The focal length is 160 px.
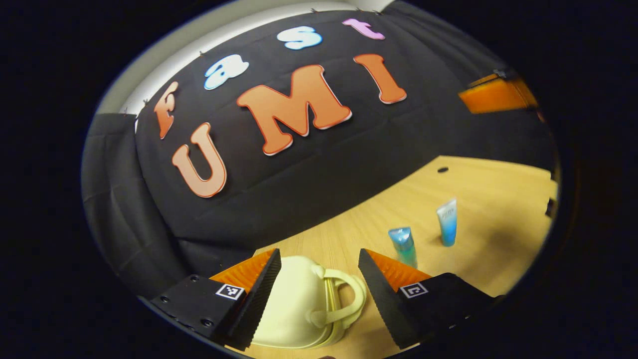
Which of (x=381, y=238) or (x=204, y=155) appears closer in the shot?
(x=381, y=238)

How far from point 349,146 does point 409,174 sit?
353 millimetres

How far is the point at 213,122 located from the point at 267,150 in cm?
29.3

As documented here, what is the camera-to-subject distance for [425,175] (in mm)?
626

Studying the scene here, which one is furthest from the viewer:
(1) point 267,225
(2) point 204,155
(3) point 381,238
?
(1) point 267,225

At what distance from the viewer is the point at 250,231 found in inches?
27.81

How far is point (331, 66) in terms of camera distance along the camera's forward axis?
19.93 inches

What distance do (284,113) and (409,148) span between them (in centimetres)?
58.6

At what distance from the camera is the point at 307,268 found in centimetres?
28.3

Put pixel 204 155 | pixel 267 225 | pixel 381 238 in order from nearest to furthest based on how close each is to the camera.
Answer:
pixel 381 238 < pixel 204 155 < pixel 267 225

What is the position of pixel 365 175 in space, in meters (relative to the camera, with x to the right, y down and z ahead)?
(0.200, -0.034, 0.669)

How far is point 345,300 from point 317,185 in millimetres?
493

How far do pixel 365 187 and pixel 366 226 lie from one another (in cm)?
21.9

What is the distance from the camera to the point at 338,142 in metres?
0.61

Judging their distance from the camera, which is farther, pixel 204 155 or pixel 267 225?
pixel 267 225

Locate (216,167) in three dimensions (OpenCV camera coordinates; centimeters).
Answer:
(-44.6, -7.3, 58.7)

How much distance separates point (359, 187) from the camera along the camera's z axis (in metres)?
0.68

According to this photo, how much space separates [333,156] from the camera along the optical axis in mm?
626

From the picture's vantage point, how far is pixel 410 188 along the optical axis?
0.61 m

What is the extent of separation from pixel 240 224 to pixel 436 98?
1270mm

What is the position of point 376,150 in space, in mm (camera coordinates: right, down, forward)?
(248, -155, 640)

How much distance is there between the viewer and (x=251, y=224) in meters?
0.69

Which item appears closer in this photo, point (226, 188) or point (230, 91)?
point (230, 91)
